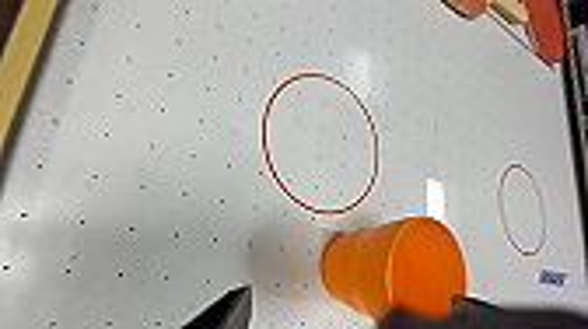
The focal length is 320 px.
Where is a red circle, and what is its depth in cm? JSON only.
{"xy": [306, 75], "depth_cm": 27.7}
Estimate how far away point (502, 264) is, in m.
0.384
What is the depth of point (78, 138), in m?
0.181
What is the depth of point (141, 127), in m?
0.199
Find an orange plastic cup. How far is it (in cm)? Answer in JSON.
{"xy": [383, 271], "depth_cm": 18.3}
